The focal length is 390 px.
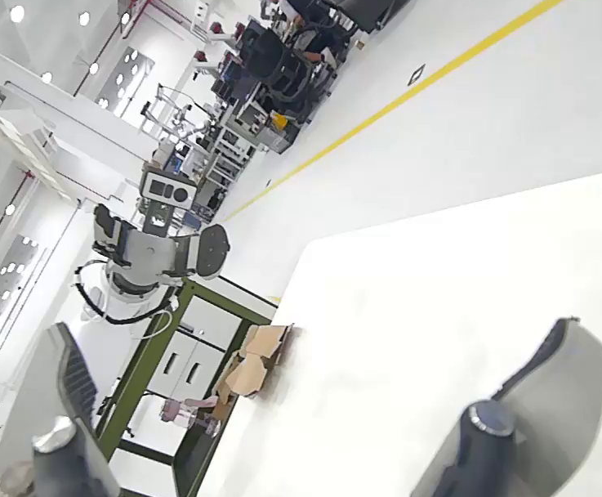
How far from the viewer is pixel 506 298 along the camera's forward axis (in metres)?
0.356

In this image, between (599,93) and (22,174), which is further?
(22,174)

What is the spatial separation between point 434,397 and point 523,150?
1.289 m

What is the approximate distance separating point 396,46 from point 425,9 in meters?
0.294

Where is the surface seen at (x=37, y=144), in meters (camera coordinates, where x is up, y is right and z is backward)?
(1.477, -3.684, -5.355)

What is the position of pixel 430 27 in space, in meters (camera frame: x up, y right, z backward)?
(1.452, 0.842, -2.659)

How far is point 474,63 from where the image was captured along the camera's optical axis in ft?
6.544

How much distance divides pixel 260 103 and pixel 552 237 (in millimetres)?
3930

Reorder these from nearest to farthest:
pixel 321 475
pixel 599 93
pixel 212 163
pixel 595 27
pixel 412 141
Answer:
1. pixel 321 475
2. pixel 599 93
3. pixel 595 27
4. pixel 412 141
5. pixel 212 163

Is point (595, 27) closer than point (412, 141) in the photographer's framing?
Yes

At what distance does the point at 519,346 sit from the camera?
0.318 meters

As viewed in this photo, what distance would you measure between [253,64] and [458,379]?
12.423ft

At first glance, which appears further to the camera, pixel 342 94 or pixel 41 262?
pixel 41 262

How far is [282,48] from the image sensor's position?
367.6 centimetres

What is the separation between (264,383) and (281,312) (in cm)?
15.7

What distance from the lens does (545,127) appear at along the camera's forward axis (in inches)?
52.68

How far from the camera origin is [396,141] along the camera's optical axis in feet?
7.527

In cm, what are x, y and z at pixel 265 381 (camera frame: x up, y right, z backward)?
(-24.1, -6.6, -69.2)

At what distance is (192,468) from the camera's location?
1211 millimetres

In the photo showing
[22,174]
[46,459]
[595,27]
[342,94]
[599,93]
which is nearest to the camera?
[46,459]

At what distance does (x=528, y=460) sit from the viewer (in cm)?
7.1

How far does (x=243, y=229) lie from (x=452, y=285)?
12.689 feet

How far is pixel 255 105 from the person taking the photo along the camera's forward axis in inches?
154.90
